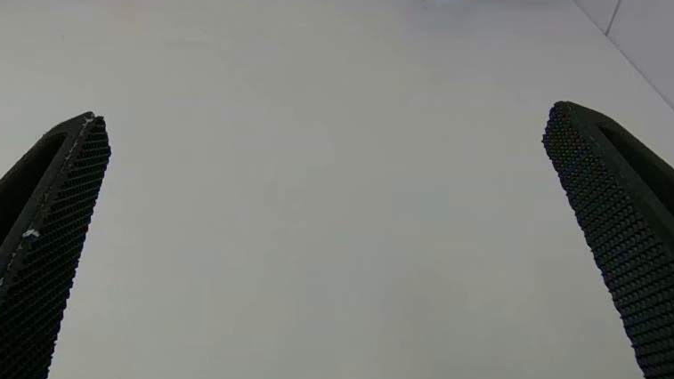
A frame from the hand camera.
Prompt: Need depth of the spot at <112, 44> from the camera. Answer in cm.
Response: about 41.8 centimetres

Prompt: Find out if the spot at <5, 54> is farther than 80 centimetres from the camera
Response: no

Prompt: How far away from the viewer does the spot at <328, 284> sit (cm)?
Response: about 26.9 centimetres

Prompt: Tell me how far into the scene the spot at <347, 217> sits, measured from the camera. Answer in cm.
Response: about 30.2 centimetres

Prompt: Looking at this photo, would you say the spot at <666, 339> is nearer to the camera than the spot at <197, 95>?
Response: yes

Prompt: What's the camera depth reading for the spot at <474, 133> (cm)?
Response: about 36.1 centimetres

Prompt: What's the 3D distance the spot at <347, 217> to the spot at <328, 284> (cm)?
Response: about 4.4 centimetres

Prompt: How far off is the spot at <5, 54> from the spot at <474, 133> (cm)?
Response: about 33.6 centimetres

